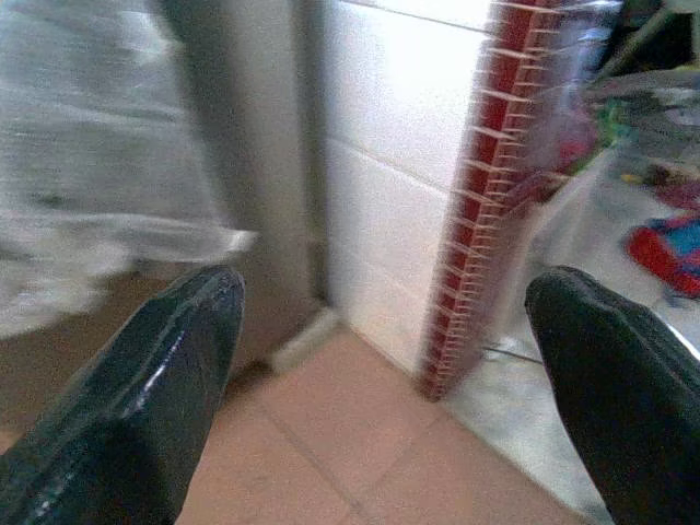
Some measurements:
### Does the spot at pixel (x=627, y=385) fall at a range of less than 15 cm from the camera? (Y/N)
Y

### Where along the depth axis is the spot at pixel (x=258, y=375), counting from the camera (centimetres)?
The camera is 96.6 cm from the spot at pixel (x=258, y=375).

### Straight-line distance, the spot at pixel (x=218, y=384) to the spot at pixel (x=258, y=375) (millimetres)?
It comes to 928 mm.

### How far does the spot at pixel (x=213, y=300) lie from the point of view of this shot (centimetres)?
That's 8.3 cm.

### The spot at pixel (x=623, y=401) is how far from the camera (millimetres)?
Around 69 mm.

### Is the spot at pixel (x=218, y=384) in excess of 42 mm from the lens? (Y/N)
Y

